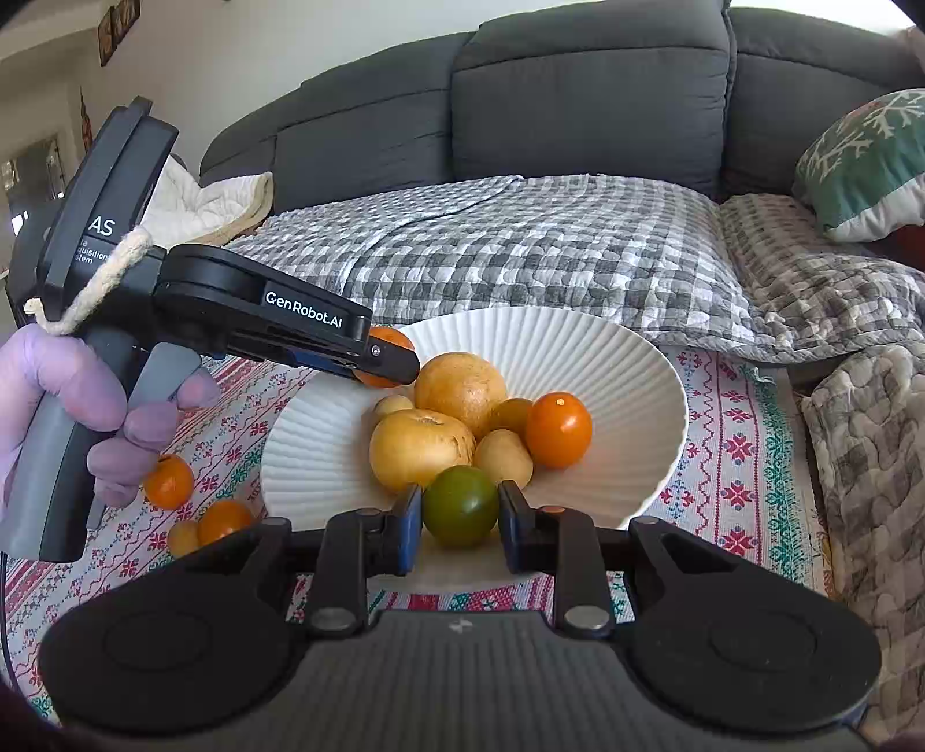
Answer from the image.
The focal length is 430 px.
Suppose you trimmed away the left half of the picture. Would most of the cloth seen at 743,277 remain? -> yes
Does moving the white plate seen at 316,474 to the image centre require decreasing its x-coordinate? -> no
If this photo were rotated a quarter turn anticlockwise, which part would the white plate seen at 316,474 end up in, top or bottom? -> bottom
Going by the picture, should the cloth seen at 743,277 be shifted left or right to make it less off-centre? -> left
